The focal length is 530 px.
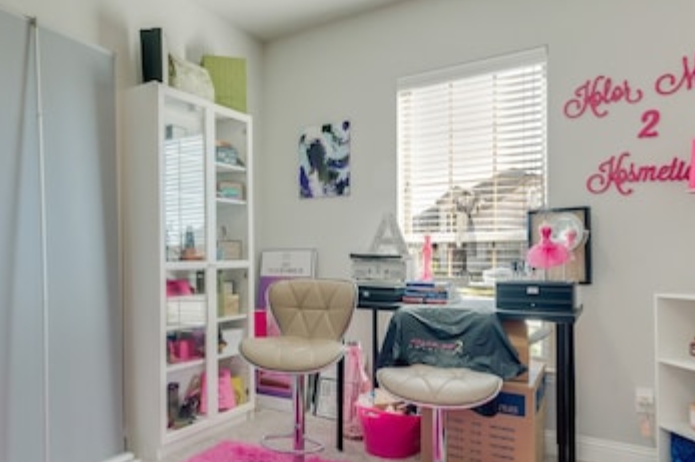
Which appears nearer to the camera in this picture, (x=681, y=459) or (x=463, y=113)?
(x=681, y=459)

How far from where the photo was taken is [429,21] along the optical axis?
350 cm

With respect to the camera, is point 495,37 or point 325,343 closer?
point 325,343

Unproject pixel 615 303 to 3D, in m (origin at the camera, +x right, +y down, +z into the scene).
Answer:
(1.39, 0.39, 2.95)

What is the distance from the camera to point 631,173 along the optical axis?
292cm

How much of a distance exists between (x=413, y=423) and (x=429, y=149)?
5.62ft

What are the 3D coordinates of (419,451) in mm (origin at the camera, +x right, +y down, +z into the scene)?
(375, 1208, 2912)

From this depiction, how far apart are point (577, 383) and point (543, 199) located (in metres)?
1.03

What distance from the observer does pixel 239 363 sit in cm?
352

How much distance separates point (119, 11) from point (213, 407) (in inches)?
94.7

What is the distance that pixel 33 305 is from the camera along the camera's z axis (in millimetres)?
2329

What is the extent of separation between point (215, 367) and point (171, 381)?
0.93ft

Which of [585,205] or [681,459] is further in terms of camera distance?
[585,205]

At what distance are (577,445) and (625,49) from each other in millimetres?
2125

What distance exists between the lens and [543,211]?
3.10m

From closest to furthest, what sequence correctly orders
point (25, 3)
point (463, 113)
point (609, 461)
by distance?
point (25, 3) → point (609, 461) → point (463, 113)

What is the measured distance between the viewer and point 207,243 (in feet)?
10.4

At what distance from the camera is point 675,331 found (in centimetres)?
267

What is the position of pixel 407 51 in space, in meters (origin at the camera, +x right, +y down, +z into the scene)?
(0.37, -1.17, 3.57)

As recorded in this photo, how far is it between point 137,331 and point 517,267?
7.28 ft

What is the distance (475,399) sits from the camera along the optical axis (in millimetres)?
2025

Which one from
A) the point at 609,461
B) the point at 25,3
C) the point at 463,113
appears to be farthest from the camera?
the point at 463,113

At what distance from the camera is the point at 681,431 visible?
2535 mm
